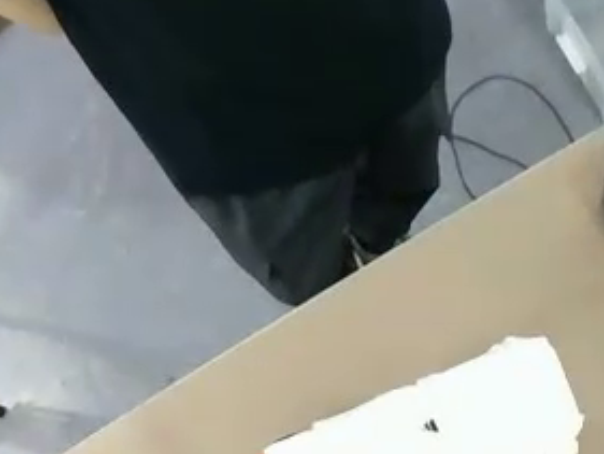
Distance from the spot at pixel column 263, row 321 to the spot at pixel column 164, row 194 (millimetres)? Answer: roughly 386 mm
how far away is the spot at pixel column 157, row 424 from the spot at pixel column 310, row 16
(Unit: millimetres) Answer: roughly 367 mm
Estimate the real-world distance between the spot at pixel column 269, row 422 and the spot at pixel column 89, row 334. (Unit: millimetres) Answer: roughly 1136 mm
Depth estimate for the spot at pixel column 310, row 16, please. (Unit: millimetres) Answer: roughly 626 mm
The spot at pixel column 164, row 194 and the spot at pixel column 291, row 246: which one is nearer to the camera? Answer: the spot at pixel column 291, row 246
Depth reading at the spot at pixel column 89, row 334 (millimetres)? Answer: roughly 1674 mm
